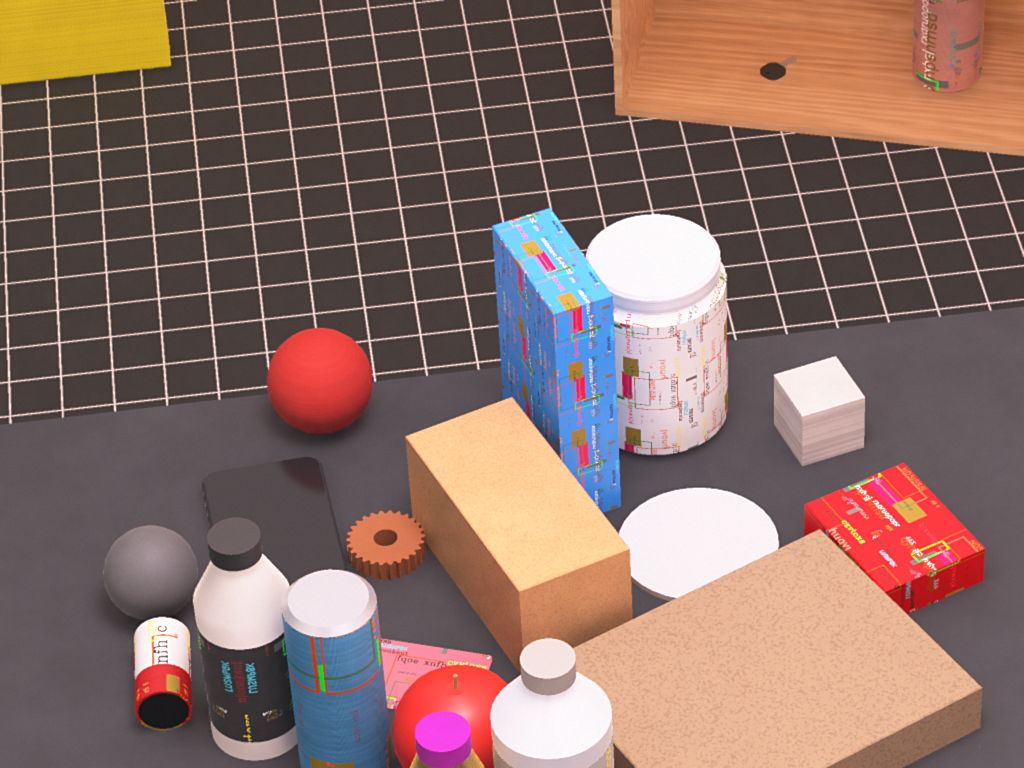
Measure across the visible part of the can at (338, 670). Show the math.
Real span ≈ 5.2 cm
Opposite edges: (289, 675), (382, 666)
Span in pixels = sqrt((382 - 289)^2 + (675 - 666)^2) = 93 px
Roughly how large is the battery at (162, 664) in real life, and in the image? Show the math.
Real span ≈ 6.8 cm
Opposite edges: (161, 618), (164, 729)
Span in pixels = sqrt((164 - 161)^2 + (729 - 618)^2) = 111 px
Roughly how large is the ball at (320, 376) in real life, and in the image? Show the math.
Real span ≈ 6.6 cm
Opposite edges: (320, 328), (320, 433)
Span in pixels = 433 - 328 = 105 px
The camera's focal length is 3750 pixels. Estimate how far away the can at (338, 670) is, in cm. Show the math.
Depth = focal length * real span / span in pixels = 3750 * 5.2 / 93 = 209.7 cm
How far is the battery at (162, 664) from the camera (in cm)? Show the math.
Depth = focal length * real span / span in pixels = 3750 * 6.8 / 111 = 229.7 cm
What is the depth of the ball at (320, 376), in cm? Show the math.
Depth = focal length * real span / span in pixels = 3750 * 6.6 / 105 = 235.7 cm
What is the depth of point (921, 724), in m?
2.121
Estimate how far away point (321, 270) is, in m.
3.744
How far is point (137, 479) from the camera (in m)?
2.349
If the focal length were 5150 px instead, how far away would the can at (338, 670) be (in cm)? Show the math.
Depth = focal length * real span / span in pixels = 5150 * 5.2 / 93 = 288.0 cm
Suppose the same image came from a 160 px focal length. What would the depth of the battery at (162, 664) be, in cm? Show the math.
Depth = focal length * real span / span in pixels = 160 * 6.8 / 111 = 9.8 cm
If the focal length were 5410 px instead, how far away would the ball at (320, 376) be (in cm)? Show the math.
Depth = focal length * real span / span in pixels = 5410 * 6.6 / 105 = 340.1 cm
